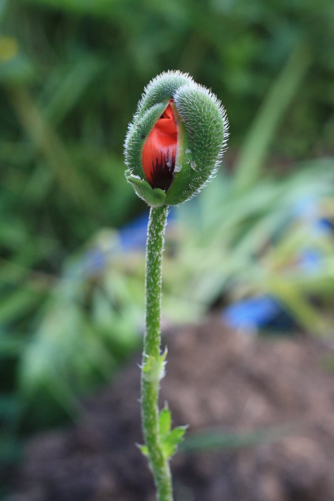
Could you tell me whether the poppy bud at pixel (175, 140) would fit into a gap 47 millimetres wide?
yes
distance the small green leaf on stem at pixel (172, 441) and the poppy bud at pixel (175, 140)
They're about 76 millimetres apart.
Give the depth of the poppy bud at pixel (175, 140) relative to the camera.
Its depth is about 196 millimetres.
